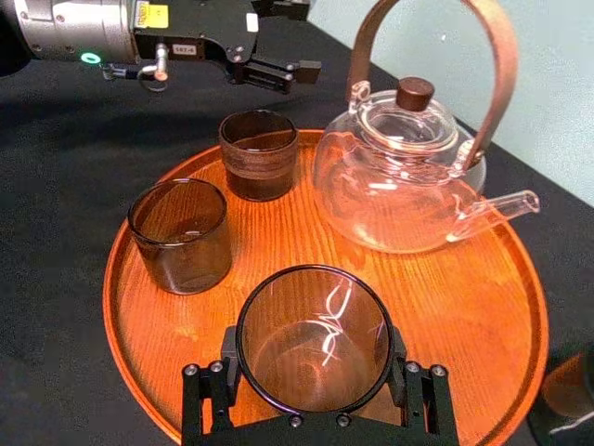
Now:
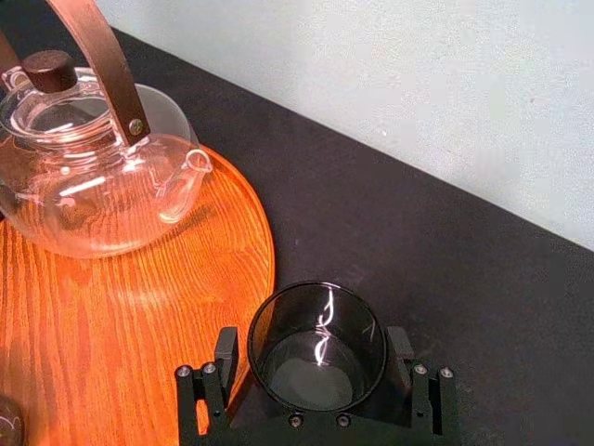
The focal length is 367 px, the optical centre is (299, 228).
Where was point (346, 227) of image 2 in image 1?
out of view
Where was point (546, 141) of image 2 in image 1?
out of view
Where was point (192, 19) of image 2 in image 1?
[454, 63]
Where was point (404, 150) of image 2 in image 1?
out of view
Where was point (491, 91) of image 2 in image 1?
out of view
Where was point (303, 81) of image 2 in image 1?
[564, 144]
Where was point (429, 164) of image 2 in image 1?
out of view
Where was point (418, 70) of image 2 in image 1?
out of view
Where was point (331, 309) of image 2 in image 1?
out of view
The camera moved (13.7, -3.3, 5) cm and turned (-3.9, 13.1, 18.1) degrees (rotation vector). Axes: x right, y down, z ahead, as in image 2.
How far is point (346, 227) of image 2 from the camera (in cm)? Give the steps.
In image 1: out of view, so can't triangulate
Estimated depth ≈ 29.4 cm
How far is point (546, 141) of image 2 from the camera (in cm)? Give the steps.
In image 1: out of view, so can't triangulate
Estimated depth ≈ 25.7 cm
